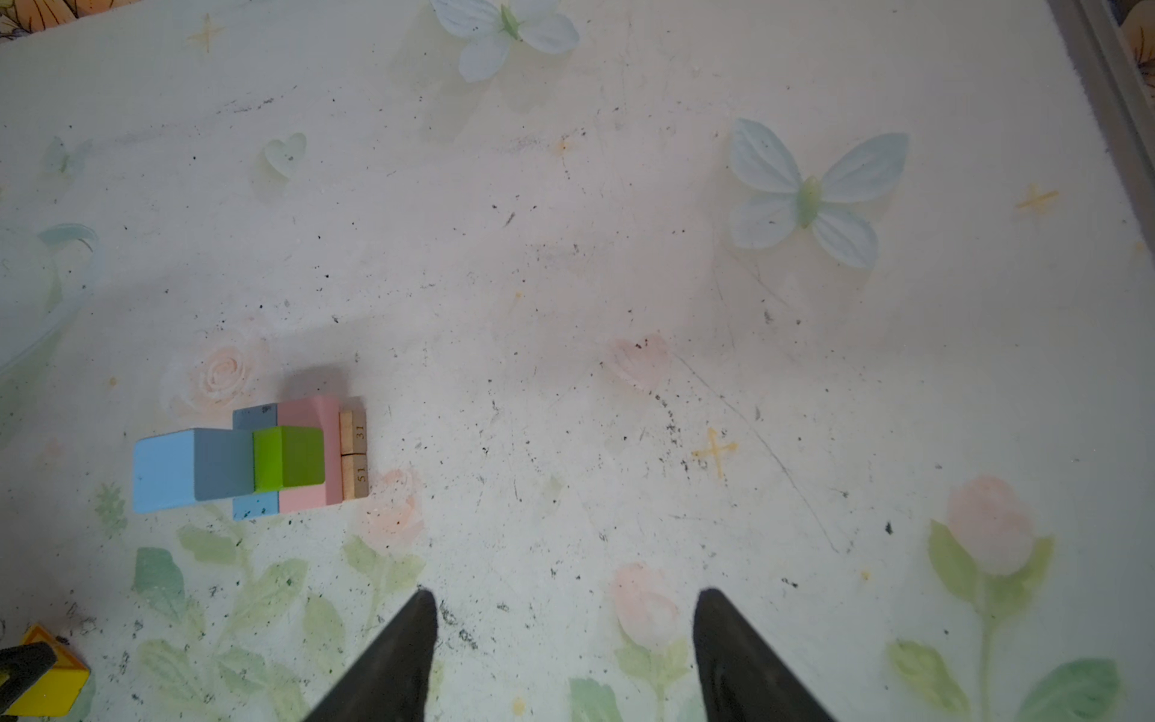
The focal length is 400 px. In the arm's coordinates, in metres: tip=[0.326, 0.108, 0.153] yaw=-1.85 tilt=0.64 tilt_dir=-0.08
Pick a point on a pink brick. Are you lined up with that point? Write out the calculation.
Pink brick: pixel (314, 412)
Going straight down, the gripper lands at: (596, 515)
Offset right in the image ≈ -0.159 m
Offset up in the image ≈ 0.055 m
Image right, in the arm's axes = (cos(yaw), sin(yaw)) = (cos(-1.85), sin(-1.85)) = (-0.276, -0.961)
Image up, in the arm's axes = (-sin(yaw), cos(yaw)) = (0.961, -0.276)
Move = offset right · image right + offset up · image up = -0.159 · (-0.276, -0.961) + 0.055 · (0.961, -0.276) = (0.097, 0.138) m
Goal = tip + move = (0.326, 0.108) + (0.097, 0.138) = (0.423, 0.246) m
Distance to move = √(0.097² + 0.138²) = 0.169 m
Lined up (within 0.02 m)? 0.169 ≥ 0.02, so no
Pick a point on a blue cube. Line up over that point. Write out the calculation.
Blue cube: pixel (194, 464)
Going straight down, the gripper lands at: (596, 515)
Offset right in the image ≈ -0.166 m
Offset up in the image ≈ 0.030 m
Image right, in the arm's axes = (cos(yaw), sin(yaw)) = (cos(-1.85), sin(-1.85)) = (-0.276, -0.961)
Image up, in the arm's axes = (-sin(yaw), cos(yaw)) = (0.961, -0.276)
Move = offset right · image right + offset up · image up = -0.166 · (-0.276, -0.961) + 0.030 · (0.961, -0.276) = (0.075, 0.151) m
Goal = tip + move = (0.326, 0.108) + (0.075, 0.151) = (0.401, 0.259) m
Distance to move = √(0.075² + 0.151²) = 0.169 m
Lined up before the move (within 0.02 m)? 0.169 ≥ 0.02, so no
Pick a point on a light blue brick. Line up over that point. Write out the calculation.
Light blue brick: pixel (258, 417)
Going straight down, the gripper lands at: (596, 515)
Offset right in the image ≈ -0.195 m
Offset up in the image ≈ 0.053 m
Image right, in the arm's axes = (cos(yaw), sin(yaw)) = (cos(-1.85), sin(-1.85)) = (-0.276, -0.961)
Image up, in the arm's axes = (-sin(yaw), cos(yaw)) = (0.961, -0.276)
Move = offset right · image right + offset up · image up = -0.195 · (-0.276, -0.961) + 0.053 · (0.961, -0.276) = (0.105, 0.173) m
Goal = tip + move = (0.326, 0.108) + (0.105, 0.173) = (0.431, 0.281) m
Distance to move = √(0.105² + 0.173²) = 0.202 m
Lined up before the move (within 0.02 m)? 0.202 ≥ 0.02, so no
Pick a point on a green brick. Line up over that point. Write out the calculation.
Green brick: pixel (286, 447)
Going straight down, the gripper lands at: (596, 515)
Offset right in the image ≈ -0.153 m
Offset up in the image ≈ 0.036 m
Image right, in the arm's axes = (cos(yaw), sin(yaw)) = (cos(-1.85), sin(-1.85)) = (-0.276, -0.961)
Image up, in the arm's axes = (-sin(yaw), cos(yaw)) = (0.961, -0.276)
Move = offset right · image right + offset up · image up = -0.153 · (-0.276, -0.961) + 0.036 · (0.961, -0.276) = (0.077, 0.137) m
Goal = tip + move = (0.326, 0.108) + (0.077, 0.137) = (0.403, 0.245) m
Distance to move = √(0.077² + 0.137²) = 0.157 m
Lined up before the move (within 0.02 m)? 0.157 ≥ 0.02, so no
